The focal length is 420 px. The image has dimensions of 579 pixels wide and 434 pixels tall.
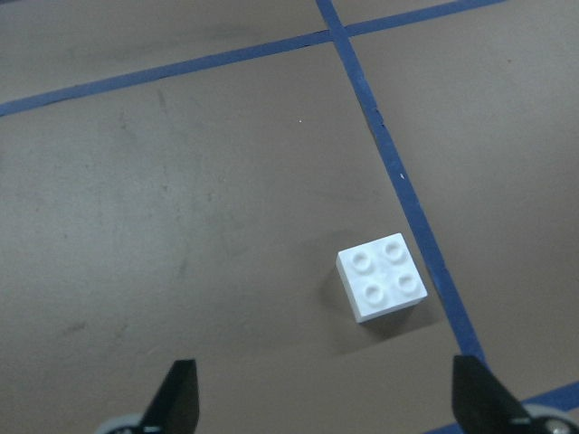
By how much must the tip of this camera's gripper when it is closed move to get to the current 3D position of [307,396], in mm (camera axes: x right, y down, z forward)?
(-5, 24, 32)

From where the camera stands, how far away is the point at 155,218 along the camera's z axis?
227 mm

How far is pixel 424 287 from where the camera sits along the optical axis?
0.190m

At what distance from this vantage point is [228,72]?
265mm

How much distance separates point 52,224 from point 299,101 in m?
0.156

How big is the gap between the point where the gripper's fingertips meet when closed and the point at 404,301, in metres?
0.051

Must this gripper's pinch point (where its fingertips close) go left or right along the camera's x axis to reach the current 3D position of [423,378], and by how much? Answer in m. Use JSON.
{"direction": "right", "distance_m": 0.049}

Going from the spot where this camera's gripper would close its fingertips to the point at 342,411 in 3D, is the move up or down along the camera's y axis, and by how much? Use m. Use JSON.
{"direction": "down", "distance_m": 0.030}

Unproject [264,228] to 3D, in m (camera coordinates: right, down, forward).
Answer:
(-0.014, 0.006, 0.224)

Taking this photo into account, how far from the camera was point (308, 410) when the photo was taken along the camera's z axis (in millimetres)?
190

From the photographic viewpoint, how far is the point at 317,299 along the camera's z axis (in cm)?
20.9

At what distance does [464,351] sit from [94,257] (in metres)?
0.190

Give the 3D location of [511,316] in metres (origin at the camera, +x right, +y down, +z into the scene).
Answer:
(0.107, 0.048, 0.204)

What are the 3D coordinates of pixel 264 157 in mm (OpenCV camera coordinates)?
(-15, -34, 240)

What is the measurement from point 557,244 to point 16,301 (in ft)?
0.912

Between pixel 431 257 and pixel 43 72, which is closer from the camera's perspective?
pixel 431 257

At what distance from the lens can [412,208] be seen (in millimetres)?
227

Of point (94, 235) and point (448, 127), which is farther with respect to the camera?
point (448, 127)

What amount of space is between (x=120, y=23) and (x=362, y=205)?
0.671 feet

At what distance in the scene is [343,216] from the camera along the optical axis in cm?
22.6

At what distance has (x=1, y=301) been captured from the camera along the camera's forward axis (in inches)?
8.32

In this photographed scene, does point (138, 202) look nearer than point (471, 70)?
Yes

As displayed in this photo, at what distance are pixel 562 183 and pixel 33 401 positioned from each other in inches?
11.41

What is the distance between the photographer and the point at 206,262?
0.217 meters

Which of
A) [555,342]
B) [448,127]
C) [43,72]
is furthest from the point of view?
[43,72]

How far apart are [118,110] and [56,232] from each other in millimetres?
82

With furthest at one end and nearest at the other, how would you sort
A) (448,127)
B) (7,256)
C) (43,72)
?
(43,72) → (448,127) → (7,256)
